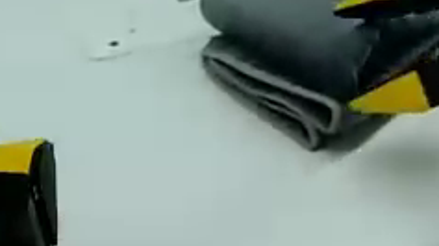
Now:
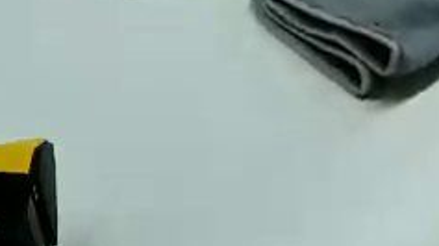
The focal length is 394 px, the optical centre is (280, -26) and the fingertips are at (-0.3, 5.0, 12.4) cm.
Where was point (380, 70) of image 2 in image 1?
[325, 124]
